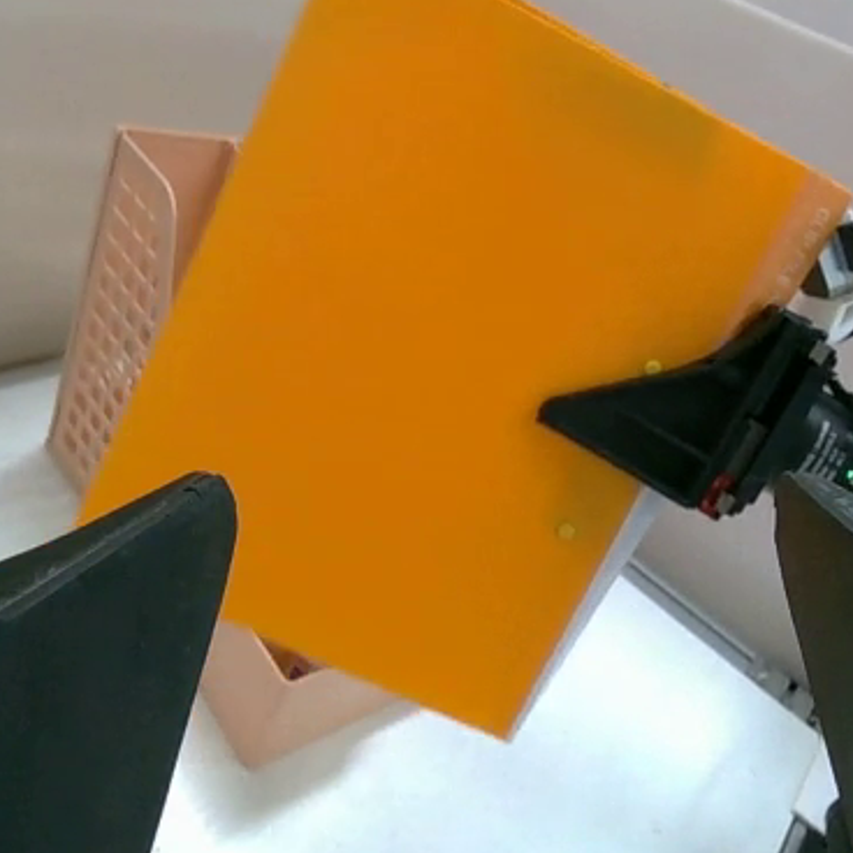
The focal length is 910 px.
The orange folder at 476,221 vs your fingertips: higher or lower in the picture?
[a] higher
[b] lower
a
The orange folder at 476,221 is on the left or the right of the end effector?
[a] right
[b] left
b
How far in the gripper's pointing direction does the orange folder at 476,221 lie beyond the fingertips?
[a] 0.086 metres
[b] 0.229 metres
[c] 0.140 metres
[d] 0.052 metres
b
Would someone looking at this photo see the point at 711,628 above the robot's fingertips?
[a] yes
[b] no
b
